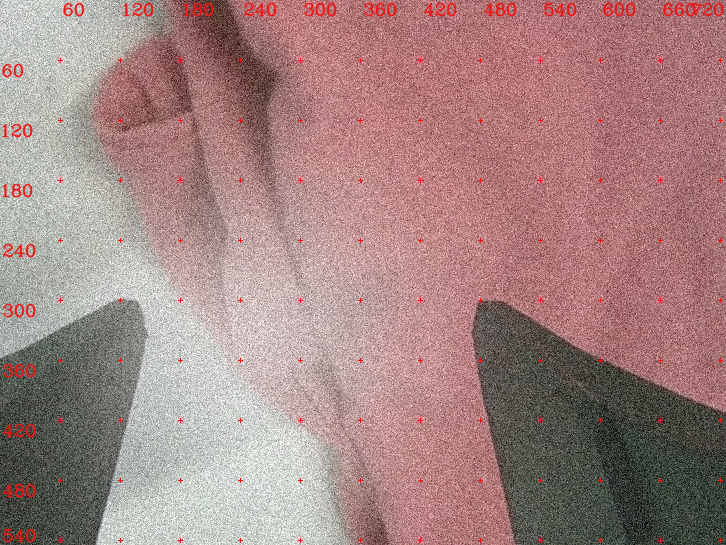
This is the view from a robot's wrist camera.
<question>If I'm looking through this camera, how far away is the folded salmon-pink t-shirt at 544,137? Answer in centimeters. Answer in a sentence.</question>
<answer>I'd say 22.0 centimeters.</answer>
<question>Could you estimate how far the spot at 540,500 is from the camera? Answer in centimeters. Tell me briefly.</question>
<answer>10.7 centimeters.</answer>
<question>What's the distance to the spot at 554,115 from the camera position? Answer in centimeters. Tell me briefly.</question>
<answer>Estimated at 22.0 centimeters.</answer>
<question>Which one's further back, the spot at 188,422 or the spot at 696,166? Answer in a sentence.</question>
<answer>The spot at 696,166 is farther.</answer>
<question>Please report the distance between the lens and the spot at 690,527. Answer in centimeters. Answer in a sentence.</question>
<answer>The camera is 6.3 centimeters from the spot at 690,527.</answer>
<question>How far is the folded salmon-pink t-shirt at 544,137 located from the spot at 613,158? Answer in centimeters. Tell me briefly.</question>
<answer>Estimated: 3.4 centimeters.</answer>
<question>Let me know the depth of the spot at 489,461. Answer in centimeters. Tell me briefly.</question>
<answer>Roughly 23.1 centimeters.</answer>
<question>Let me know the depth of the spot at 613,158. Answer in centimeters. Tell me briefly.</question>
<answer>Depth: 23.6 centimeters.</answer>
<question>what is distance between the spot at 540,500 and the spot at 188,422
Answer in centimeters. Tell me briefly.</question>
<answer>About 12.9 centimeters, straight-line.</answer>
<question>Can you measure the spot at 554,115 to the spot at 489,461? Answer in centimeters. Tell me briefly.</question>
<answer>Somewhere around 12.1 centimeters.</answer>
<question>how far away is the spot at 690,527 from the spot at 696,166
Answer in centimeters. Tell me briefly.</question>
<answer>Roughly 22.2 centimeters in a straight line.</answer>
